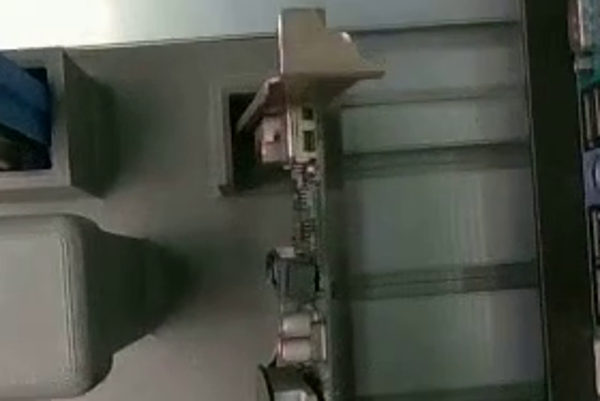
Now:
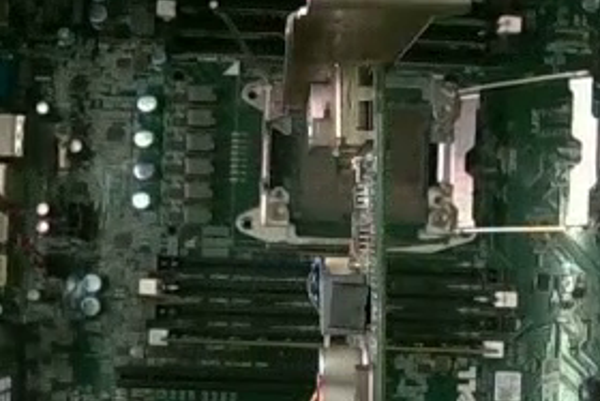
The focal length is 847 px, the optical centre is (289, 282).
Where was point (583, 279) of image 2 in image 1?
out of view
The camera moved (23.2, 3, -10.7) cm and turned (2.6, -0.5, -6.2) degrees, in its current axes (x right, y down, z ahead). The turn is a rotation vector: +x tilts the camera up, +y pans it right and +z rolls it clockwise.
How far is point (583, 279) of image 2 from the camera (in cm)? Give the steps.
Match in image 1: out of view, so can't triangulate
Estimated depth ≈ 36.7 cm
